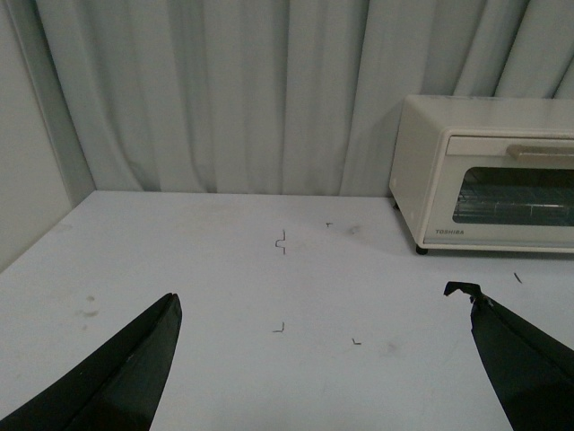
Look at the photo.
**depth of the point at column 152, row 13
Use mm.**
531 millimetres

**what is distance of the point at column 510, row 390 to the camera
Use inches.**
3.3 inches

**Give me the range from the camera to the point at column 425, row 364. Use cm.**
38.1 centimetres

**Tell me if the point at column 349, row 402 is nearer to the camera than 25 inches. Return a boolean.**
true

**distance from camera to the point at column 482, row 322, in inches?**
3.7 inches

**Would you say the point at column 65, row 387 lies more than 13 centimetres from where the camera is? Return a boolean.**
false

